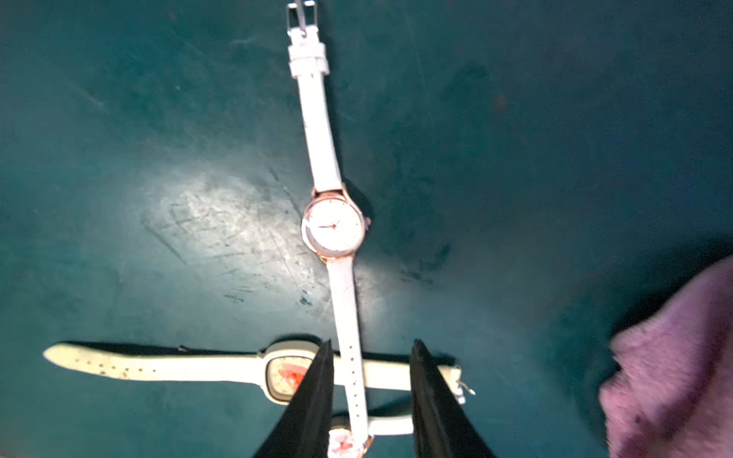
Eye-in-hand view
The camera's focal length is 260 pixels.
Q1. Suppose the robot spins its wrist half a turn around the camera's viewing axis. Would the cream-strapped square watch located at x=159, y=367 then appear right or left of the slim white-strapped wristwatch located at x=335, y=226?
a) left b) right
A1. b

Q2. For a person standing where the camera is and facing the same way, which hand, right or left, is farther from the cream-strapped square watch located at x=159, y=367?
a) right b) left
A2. a

